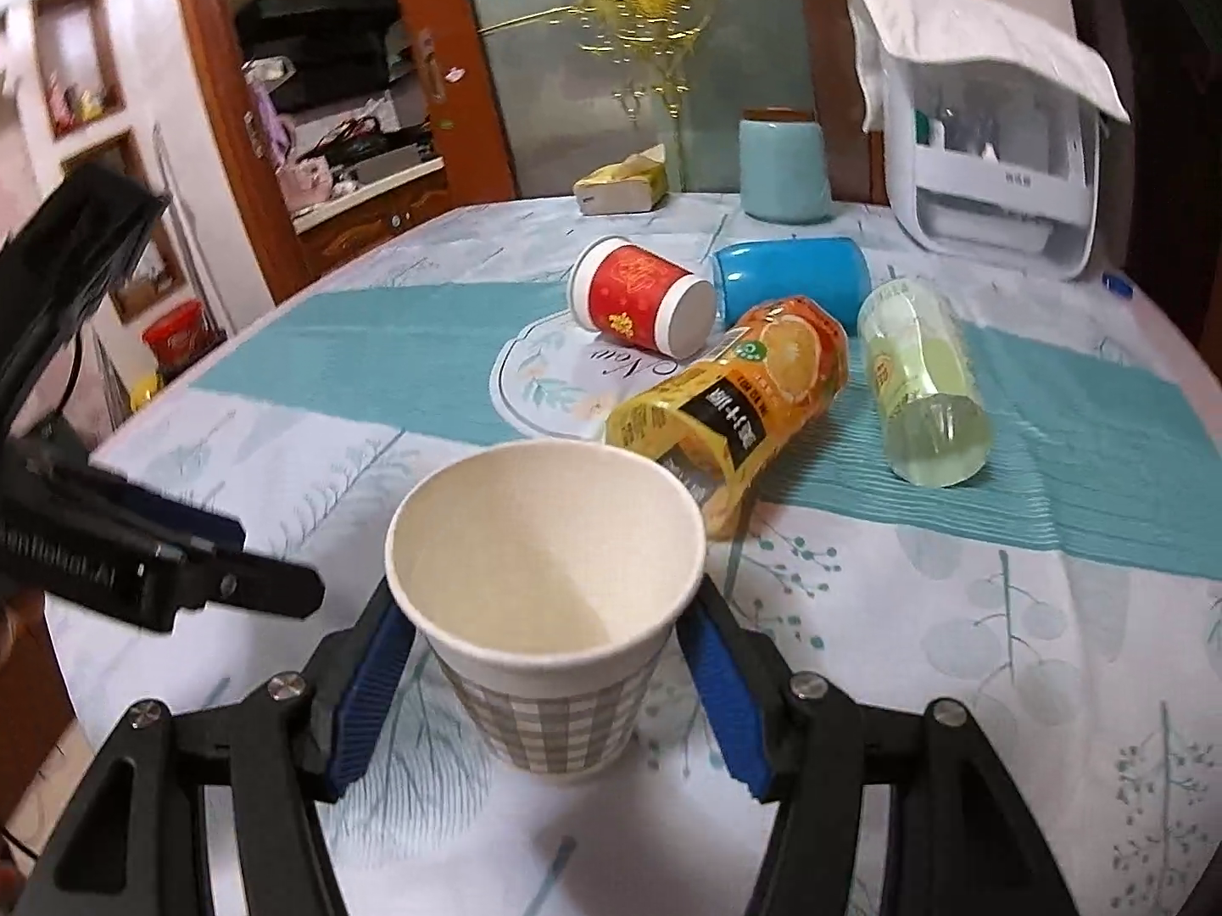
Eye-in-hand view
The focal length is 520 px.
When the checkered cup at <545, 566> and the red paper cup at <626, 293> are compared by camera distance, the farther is the red paper cup.
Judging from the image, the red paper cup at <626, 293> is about 9.6 centimeters long.
